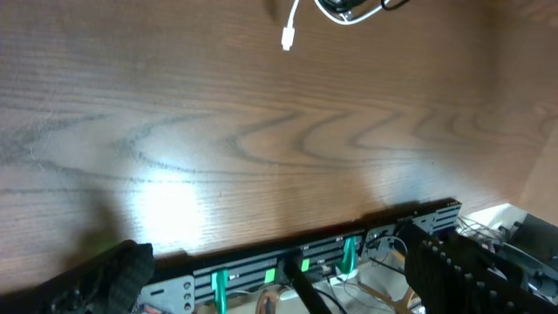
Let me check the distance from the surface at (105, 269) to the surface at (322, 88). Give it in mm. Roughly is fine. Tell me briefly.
approx 334 mm
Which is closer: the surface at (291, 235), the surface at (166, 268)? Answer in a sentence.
That would be the surface at (166, 268).
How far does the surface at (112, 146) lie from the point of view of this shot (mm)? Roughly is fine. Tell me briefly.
About 284 mm from the camera.
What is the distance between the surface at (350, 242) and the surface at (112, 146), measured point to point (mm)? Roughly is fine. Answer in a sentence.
My estimate is 391 mm.
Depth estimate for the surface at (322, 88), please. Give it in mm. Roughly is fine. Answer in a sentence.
It's roughly 371 mm from the lens.
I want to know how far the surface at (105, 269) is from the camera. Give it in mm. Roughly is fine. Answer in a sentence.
The depth is 77 mm.
